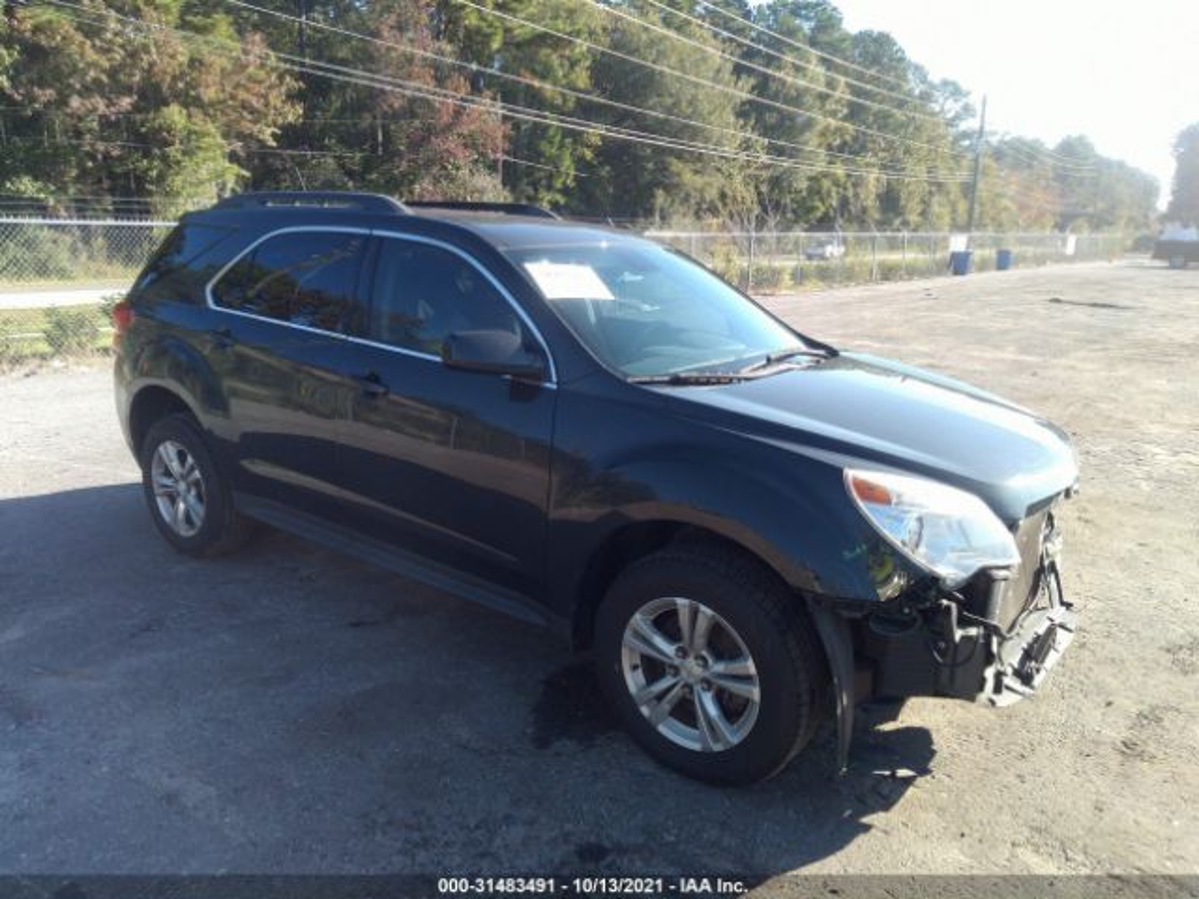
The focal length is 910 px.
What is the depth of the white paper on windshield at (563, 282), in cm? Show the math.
Edges: (523, 265), (614, 300)
Physical size ≈ 39.9 cm
Size in pixels = sqrt((614 - 523)^2 + (300 - 265)^2) = 97 px
Depth = focal length * physical size / size in pixels = 910 * 39.9 / 97 = 374.3 cm
